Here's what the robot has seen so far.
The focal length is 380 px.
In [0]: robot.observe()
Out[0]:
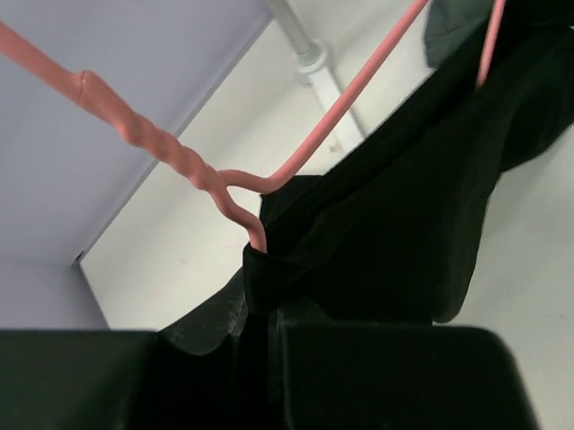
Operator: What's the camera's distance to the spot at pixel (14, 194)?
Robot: 592 millimetres
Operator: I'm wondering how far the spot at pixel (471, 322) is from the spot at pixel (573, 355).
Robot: 88 millimetres
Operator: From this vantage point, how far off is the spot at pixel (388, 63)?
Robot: 515 millimetres
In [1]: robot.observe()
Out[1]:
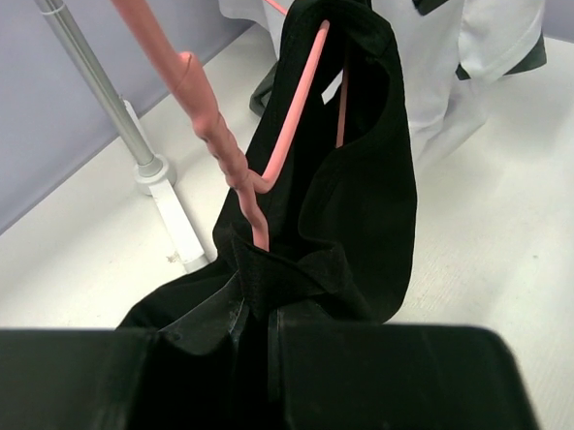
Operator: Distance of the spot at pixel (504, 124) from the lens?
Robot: 517 millimetres
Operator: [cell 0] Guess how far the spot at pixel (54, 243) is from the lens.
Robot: 702 millimetres
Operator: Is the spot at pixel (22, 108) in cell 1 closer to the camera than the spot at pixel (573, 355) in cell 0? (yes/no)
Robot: No
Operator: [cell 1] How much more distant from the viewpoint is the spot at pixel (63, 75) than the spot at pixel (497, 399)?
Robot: 522 millimetres
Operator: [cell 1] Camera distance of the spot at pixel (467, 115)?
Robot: 516 millimetres
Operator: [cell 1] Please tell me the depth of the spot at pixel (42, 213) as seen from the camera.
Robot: 567 millimetres
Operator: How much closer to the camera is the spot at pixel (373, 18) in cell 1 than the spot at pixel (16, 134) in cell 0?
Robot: 376 millimetres
